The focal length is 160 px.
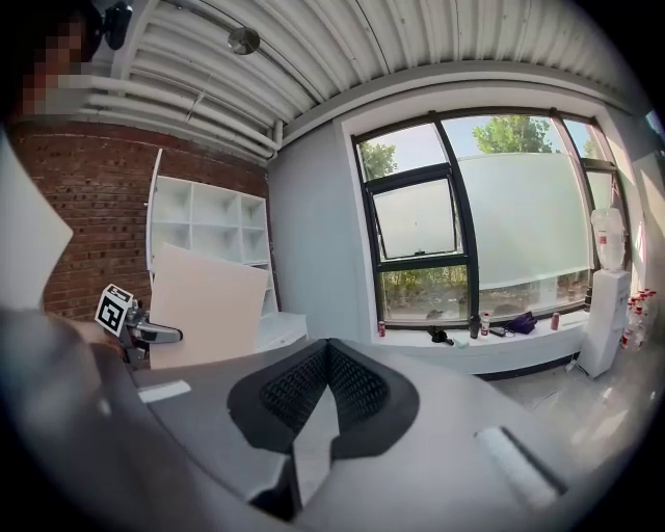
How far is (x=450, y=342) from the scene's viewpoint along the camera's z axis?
1.053m

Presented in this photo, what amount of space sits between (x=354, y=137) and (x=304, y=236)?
4.342 ft

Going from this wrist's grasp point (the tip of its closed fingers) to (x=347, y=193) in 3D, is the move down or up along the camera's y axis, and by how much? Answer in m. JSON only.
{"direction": "up", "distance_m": 0.692}

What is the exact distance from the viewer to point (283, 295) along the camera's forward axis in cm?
188.3

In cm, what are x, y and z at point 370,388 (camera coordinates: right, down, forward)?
(2.0, 6.4, 6.7)

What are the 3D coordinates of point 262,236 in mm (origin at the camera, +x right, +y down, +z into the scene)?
(-701, -271, 1486)

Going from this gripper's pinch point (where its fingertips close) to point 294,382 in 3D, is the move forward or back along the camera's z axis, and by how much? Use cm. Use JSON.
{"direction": "back", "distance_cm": 3.2}

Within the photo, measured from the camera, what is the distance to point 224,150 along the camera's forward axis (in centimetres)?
131.9

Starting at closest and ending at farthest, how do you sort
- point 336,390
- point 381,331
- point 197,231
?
1. point 336,390
2. point 197,231
3. point 381,331

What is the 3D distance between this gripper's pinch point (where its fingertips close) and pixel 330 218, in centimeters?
144.8

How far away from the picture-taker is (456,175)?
110.0 cm

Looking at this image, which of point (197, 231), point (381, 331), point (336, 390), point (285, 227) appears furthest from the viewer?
point (285, 227)

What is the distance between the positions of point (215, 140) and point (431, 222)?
2304mm

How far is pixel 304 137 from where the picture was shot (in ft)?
5.105

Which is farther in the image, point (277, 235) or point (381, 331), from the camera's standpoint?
point (277, 235)

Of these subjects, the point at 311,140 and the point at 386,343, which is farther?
the point at 311,140

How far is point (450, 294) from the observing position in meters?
1.314

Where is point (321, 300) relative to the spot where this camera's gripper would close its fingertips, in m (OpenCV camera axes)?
(-0.104, 0.336, 1.491)

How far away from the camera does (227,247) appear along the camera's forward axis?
1319 millimetres

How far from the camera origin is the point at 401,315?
1568mm

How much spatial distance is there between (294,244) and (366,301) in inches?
38.64

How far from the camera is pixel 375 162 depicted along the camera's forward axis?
1.532m

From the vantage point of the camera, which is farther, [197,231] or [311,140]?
[311,140]

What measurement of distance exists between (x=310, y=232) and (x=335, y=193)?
18.20 inches

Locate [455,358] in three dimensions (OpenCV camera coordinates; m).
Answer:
(1.034, 0.804, 0.993)

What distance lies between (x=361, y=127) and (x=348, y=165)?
0.623m

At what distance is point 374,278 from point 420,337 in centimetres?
72.1
